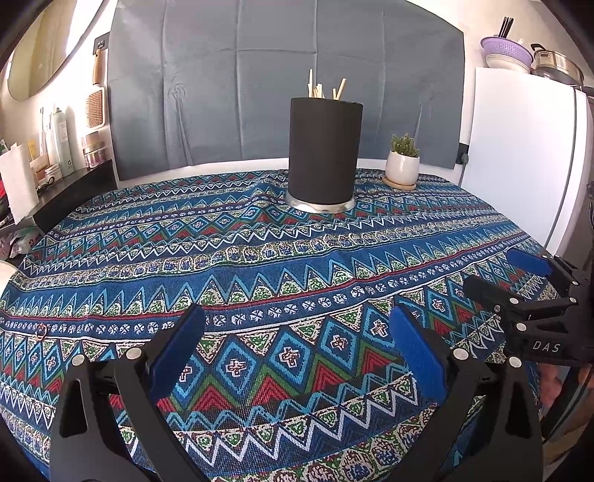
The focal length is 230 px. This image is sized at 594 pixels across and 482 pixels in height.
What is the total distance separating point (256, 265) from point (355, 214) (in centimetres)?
17.9

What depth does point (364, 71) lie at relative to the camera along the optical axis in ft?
1.617

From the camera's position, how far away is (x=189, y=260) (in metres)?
0.227

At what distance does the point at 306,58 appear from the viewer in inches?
17.85

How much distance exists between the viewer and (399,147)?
0.437m

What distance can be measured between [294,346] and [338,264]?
0.343 ft

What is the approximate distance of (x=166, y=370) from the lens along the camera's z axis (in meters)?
0.065

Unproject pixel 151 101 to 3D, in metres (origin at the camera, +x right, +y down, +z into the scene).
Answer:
(-0.379, -0.368, 0.427)

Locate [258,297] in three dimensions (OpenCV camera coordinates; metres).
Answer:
(-0.032, 0.048, 0.191)

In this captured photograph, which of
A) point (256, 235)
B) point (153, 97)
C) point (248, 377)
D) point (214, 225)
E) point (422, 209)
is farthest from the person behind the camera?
point (153, 97)

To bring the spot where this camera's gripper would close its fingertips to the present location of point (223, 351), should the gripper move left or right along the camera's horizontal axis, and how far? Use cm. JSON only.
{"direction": "left", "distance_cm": 5.1}

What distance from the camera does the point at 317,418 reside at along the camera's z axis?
0.345 feet

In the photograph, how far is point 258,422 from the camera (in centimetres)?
10.2

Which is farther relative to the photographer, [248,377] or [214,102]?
[214,102]

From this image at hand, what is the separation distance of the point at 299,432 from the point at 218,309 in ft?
0.377

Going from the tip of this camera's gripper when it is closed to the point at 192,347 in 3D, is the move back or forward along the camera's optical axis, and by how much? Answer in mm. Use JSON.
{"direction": "back", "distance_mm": 41}

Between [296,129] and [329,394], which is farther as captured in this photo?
[296,129]

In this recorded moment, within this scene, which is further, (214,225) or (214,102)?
(214,102)

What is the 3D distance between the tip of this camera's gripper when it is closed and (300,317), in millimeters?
51

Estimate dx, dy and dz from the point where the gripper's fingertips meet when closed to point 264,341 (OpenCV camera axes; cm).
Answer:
(-2.2, 3.7, 2.3)

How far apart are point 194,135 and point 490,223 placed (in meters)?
0.732

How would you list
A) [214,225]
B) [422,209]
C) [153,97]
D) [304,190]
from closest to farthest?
1. [214,225]
2. [304,190]
3. [422,209]
4. [153,97]

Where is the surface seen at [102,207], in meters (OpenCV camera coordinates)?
(-0.403, -0.070, 0.345)

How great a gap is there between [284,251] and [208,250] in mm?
86

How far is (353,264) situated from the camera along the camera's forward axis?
233 millimetres

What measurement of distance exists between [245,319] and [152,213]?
0.905 feet

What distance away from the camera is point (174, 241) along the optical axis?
255mm
